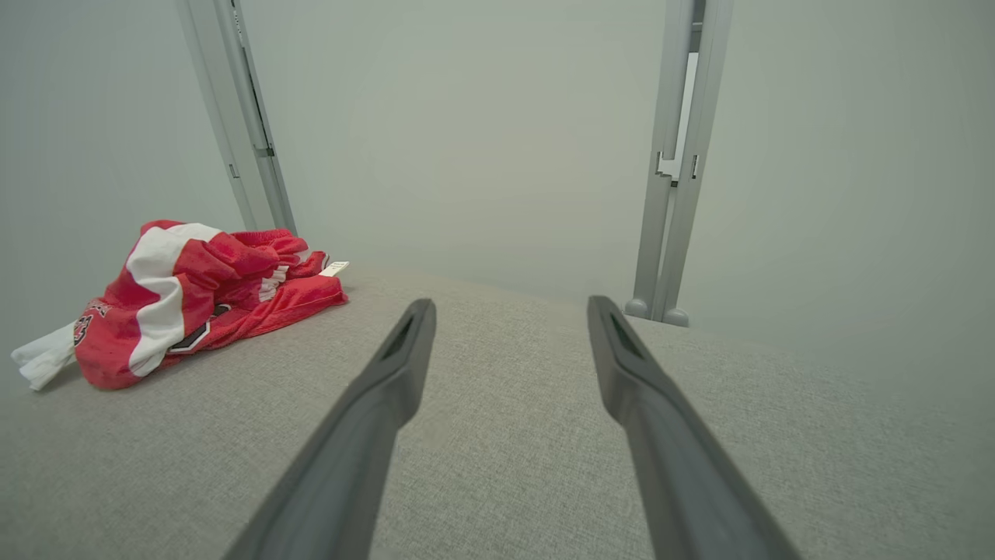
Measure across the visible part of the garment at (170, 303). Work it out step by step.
Physical size ≈ 12.4 cm
Endpoints: (142, 229), (190, 354)
Size in pixels = √((190 - 142)² + (354 - 229)²) = 134 px
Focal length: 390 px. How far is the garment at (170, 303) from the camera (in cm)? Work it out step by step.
Depth = focal length × physical size / size in pixels = 390 × 12.4 / 134 = 36.1 cm
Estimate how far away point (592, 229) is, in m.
0.699
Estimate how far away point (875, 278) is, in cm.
51.6
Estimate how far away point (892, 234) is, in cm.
49.0
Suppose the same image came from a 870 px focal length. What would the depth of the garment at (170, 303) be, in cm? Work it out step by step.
Depth = focal length × physical size / size in pixels = 870 × 12.4 / 134 = 80.5 cm
